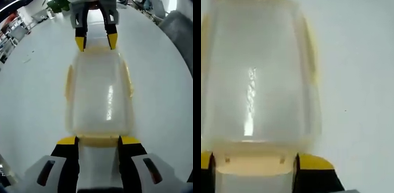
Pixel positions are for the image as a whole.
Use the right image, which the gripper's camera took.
Operator: Tell me the distance from the viewpoint to point (254, 80). Measure in cm. Round it. Say it as you would aloud.
Robot: fourteen centimetres
Operator: Guess how far the end latch at (254, 162) is from the lens. Measure in cm. Round it. Say it as you would aloud.
Robot: twelve centimetres
Operator: Judging from the image, how far is the end latch at (254, 162) from point (209, 87)? Measure in cm. Round it. Say it as you would aloud.
Robot: eight centimetres
Operator: From where the camera sits, does point (260, 55) lie nearer than point (254, 137)? Answer yes or no.
Robot: no
